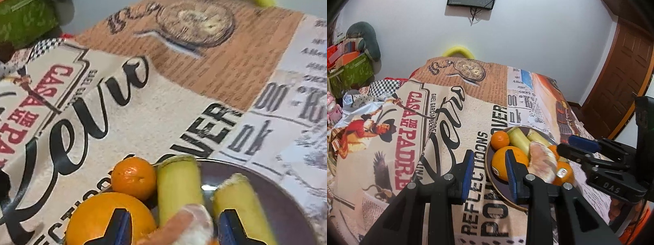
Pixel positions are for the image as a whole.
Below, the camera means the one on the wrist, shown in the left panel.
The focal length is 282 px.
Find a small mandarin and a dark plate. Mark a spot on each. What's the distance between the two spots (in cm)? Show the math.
Small mandarin: at (134, 177), depth ≈ 21.1 cm
Dark plate: at (299, 213), depth ≈ 19.8 cm
Gap in the image plane ≈ 13.0 cm
Depth gap = 21.1 - 19.8 = 1.3 cm
Straight-line distance = √(gap in the image plane² + depth gap²) = √(13.0² + 1.3²) = 13.1 cm
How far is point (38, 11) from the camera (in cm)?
123.8
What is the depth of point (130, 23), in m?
0.423
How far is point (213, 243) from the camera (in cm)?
15.3
